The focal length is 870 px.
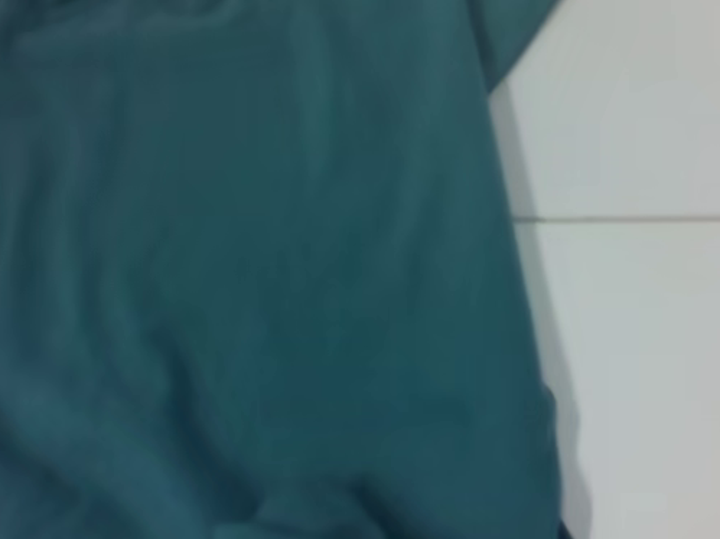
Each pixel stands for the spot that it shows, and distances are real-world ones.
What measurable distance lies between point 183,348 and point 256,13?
21.8cm

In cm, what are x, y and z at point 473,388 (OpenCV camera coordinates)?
(3.5, 3.7, 26.9)

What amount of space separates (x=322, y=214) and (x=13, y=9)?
273mm

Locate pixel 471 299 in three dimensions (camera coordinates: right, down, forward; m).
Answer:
(0.037, 0.010, 0.294)

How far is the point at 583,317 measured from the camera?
28.6cm

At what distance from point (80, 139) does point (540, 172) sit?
0.22 meters

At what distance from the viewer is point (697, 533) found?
0.23m

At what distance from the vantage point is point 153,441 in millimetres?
283

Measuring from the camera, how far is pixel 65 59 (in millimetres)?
465

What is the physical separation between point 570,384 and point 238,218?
0.503ft

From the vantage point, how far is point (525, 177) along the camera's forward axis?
338 mm

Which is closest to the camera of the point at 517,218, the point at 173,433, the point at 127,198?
the point at 173,433

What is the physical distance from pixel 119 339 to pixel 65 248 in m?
0.06

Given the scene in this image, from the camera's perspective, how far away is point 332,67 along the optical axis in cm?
41.0

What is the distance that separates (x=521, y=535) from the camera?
0.764 ft

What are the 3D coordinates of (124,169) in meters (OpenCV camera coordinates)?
(-0.105, -0.045, 0.393)

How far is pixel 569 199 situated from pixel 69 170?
0.730ft

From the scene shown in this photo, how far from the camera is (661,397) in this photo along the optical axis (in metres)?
0.26

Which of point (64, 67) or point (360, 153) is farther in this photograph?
point (64, 67)

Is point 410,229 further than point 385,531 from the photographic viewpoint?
Yes

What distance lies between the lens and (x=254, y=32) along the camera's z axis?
44.6 cm

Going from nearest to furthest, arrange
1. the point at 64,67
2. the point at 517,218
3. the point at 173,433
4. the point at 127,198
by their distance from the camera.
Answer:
the point at 173,433, the point at 517,218, the point at 127,198, the point at 64,67

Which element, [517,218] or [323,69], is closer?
[517,218]
